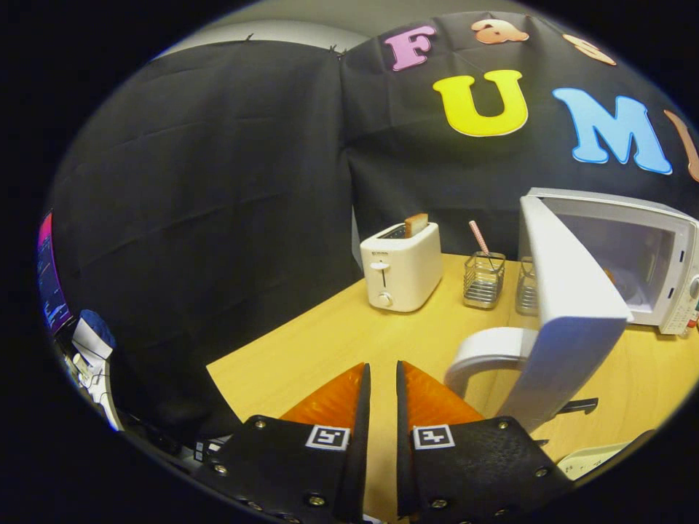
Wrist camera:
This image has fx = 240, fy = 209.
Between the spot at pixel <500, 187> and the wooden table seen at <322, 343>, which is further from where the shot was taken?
the spot at pixel <500, 187>
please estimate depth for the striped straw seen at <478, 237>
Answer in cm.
46.9 centimetres
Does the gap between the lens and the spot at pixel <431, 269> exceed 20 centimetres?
yes
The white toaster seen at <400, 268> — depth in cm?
41.9 centimetres
